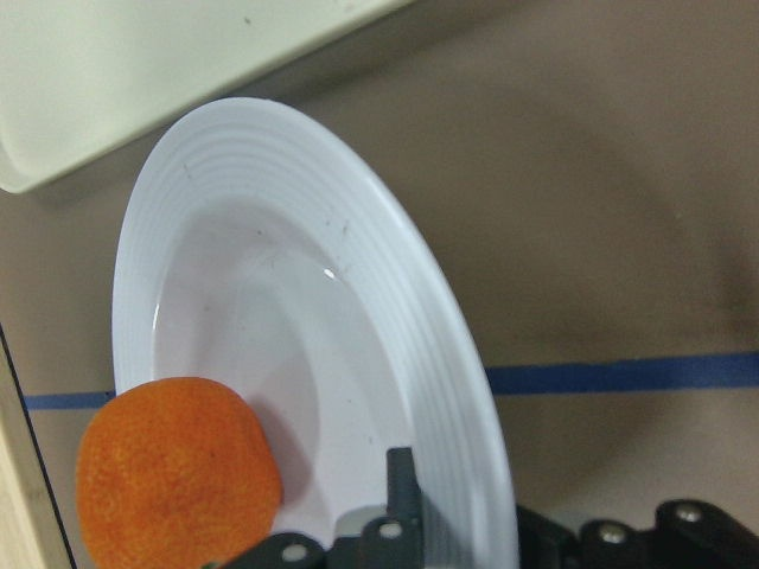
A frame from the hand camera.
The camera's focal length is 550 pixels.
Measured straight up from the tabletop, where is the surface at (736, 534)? 5.9 cm
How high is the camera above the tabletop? 16.6 cm
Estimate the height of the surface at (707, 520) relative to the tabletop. 5.8 cm
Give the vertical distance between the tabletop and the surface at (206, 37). 0.0 cm
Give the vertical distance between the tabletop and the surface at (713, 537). 6.2 cm
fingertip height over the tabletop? 3.8 cm
